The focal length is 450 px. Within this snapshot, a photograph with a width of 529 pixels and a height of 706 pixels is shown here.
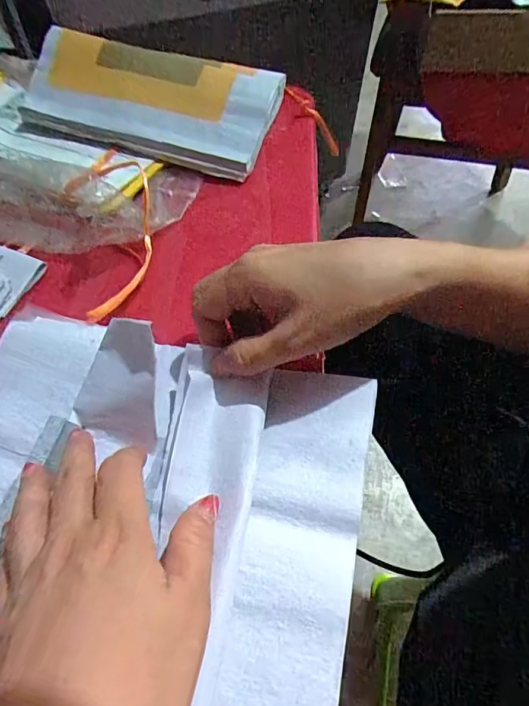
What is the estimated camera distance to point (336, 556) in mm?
217

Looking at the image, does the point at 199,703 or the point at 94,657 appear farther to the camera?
the point at 199,703

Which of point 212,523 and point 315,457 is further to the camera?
point 315,457

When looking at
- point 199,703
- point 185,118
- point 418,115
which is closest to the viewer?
point 199,703

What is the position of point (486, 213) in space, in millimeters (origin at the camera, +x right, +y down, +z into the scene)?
(588, -369, 1185)

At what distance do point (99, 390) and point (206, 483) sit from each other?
8.7 centimetres

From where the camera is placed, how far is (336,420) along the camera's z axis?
0.257 meters

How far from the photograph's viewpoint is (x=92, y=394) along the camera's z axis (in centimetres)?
26.9

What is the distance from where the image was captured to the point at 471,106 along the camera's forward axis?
68.2 cm

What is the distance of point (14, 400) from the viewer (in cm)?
27.3

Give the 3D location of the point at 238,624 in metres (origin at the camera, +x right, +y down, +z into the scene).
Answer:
(-0.012, 0.126, 0.207)

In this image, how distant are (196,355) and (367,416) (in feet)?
0.349

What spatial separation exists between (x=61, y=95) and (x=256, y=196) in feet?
0.731

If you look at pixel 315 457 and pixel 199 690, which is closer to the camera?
pixel 199 690

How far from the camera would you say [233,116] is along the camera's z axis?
40.6 centimetres

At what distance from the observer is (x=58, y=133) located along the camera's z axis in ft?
1.450

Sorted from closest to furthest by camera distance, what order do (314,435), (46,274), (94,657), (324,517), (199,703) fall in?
(94,657), (199,703), (324,517), (314,435), (46,274)

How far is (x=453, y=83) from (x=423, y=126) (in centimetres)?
10.1

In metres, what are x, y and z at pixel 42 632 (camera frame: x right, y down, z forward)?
(-0.071, 0.090, 0.143)

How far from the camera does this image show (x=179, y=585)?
17.0cm

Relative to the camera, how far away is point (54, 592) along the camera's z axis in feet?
0.515

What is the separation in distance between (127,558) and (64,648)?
0.035 m

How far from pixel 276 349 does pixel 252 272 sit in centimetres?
4.3
